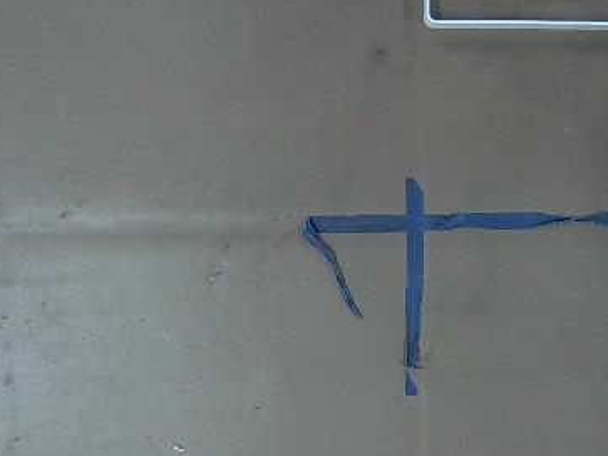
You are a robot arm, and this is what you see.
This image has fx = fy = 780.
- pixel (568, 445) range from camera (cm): 45.7
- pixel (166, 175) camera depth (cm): 45.9
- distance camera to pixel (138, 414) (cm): 46.6
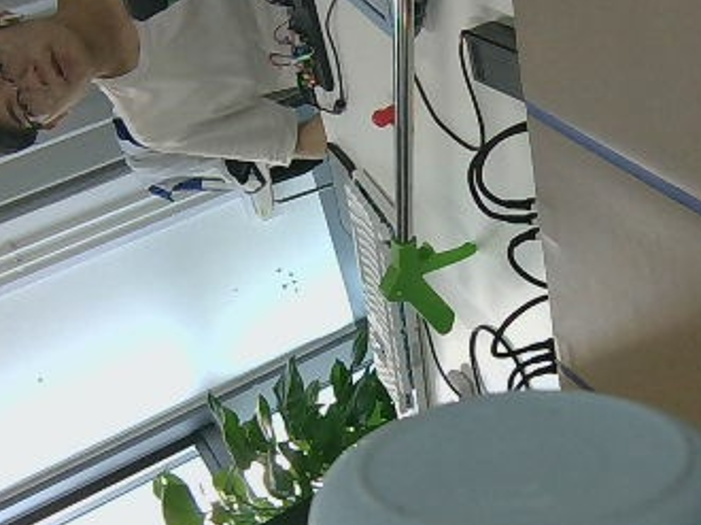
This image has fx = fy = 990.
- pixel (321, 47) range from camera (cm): 124.0
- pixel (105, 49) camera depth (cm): 149.1
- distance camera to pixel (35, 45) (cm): 141.1
